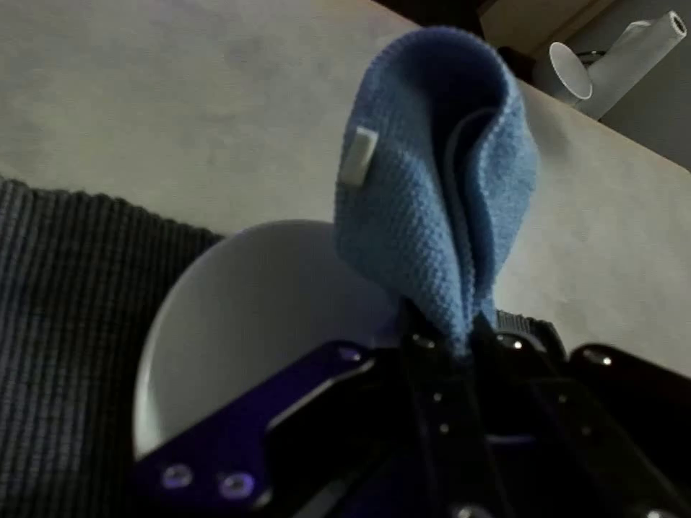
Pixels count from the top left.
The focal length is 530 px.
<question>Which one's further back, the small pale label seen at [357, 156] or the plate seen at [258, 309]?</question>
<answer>The plate, it's more distant.</answer>
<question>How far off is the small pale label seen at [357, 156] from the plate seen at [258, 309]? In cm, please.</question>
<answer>~6.3cm</answer>
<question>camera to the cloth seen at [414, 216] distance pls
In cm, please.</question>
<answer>It's 13.1cm away.</answer>
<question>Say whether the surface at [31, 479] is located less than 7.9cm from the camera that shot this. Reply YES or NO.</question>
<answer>NO</answer>
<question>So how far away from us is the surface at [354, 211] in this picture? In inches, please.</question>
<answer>That's 5.6in.</answer>
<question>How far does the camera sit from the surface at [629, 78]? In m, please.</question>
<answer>Approximately 1.361m.</answer>
